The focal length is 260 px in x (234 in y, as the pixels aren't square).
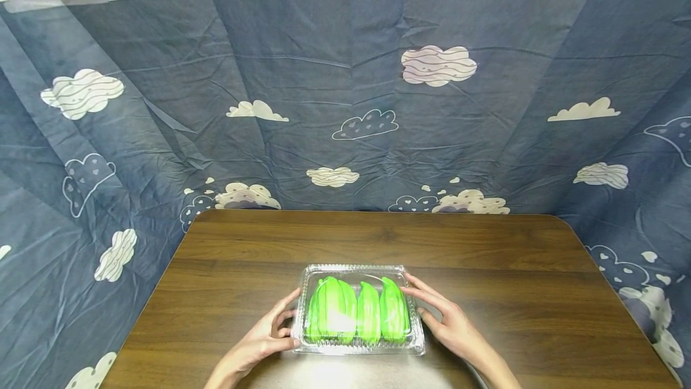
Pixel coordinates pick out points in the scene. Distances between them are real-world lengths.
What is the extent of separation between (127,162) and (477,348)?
28.28 inches

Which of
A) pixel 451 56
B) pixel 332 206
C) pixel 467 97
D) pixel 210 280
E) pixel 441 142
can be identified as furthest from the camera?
pixel 332 206

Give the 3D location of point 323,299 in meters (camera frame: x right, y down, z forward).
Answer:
(-0.022, 0.212, 0.472)

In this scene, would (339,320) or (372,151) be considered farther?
(372,151)

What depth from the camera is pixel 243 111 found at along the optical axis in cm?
52.7

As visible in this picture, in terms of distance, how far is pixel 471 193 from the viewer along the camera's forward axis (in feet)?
2.11

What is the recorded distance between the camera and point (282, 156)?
590 millimetres

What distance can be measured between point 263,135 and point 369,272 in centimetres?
39.0

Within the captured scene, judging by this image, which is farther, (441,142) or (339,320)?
(441,142)

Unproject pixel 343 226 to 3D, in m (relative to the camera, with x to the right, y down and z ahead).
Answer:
(0.019, 0.093, 0.684)

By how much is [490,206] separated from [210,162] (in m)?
0.70

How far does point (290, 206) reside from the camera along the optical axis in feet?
2.38

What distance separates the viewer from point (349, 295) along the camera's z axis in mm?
508

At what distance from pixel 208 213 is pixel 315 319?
455mm

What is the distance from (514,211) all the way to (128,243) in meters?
0.89

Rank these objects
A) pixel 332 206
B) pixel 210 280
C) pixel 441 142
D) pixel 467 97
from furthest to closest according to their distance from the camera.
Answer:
1. pixel 332 206
2. pixel 210 280
3. pixel 441 142
4. pixel 467 97

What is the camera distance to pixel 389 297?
49.1cm

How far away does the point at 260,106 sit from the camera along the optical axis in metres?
0.51

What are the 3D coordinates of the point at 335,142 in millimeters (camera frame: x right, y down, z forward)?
(-2, -119, 542)

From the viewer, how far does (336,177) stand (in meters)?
0.62

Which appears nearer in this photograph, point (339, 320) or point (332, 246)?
point (339, 320)

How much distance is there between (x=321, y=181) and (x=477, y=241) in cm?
41.1

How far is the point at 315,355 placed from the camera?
0.48m
